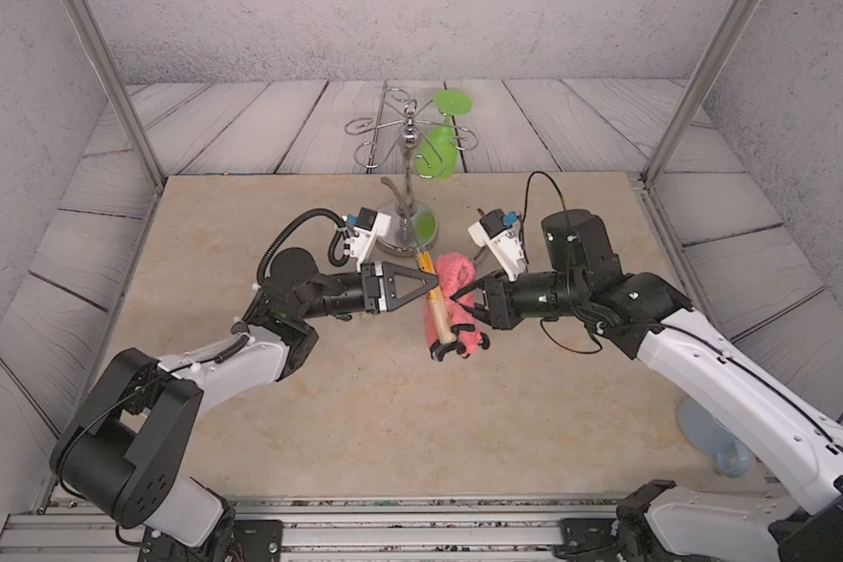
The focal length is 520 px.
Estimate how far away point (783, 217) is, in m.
0.88
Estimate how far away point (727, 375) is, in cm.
47.2
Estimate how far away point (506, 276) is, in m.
0.65
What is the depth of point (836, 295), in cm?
77.9
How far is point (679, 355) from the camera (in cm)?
49.5
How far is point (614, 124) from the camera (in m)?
1.17
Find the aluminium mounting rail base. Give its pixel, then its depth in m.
(230, 552), 0.735 m
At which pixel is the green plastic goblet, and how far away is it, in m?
(440, 143), 1.005 m
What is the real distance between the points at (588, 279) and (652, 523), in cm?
31.9
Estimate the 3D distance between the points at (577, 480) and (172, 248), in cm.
87.7
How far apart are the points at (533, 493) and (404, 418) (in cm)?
22.6
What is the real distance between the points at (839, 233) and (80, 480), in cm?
101.1
